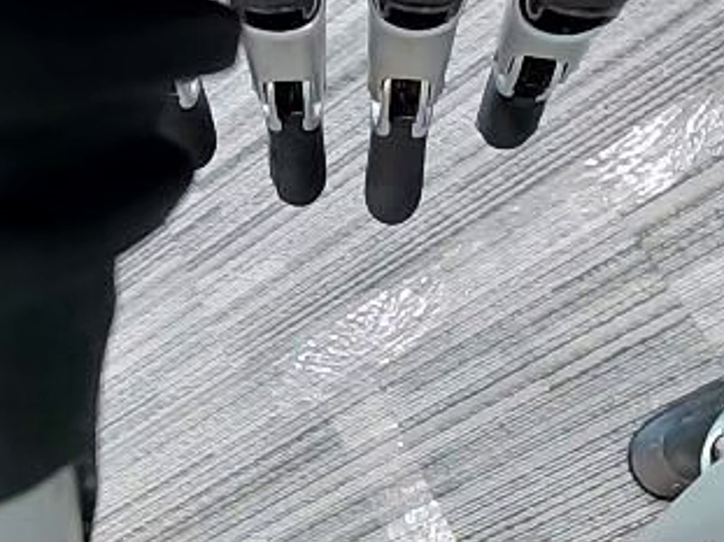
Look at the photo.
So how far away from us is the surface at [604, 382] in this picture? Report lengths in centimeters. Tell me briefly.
The range from the camera to the surface at [604, 382] is 53.9 centimeters.
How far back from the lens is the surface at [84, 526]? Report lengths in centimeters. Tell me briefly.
The surface at [84, 526] sits 7.7 centimeters from the camera.
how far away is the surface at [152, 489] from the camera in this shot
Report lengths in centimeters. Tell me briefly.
The surface at [152, 489] sits 68.3 centimeters from the camera.
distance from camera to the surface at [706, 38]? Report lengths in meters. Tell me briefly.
From the viewpoint of this photo, the surface at [706, 38] is 0.532 meters away.
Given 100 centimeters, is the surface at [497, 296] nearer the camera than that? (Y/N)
Y
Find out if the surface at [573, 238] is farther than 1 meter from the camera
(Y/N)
N
